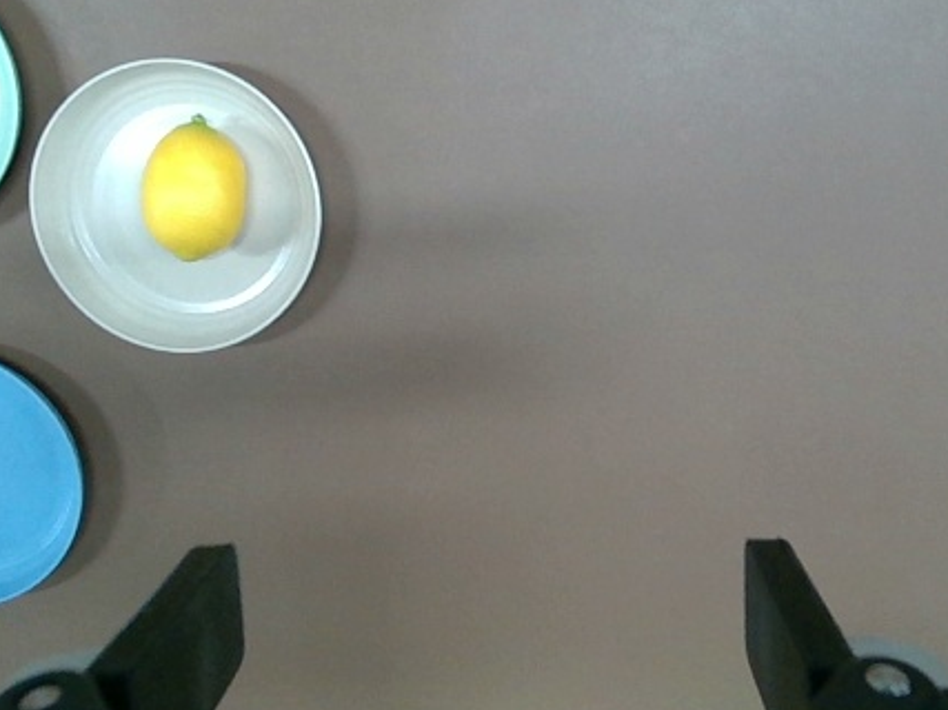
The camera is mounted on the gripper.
TCP correction for the lemon: 20.6 centimeters left, then 5.4 centimeters up.
the lemon along-axis offset from fingertips: 37.7 centimeters.
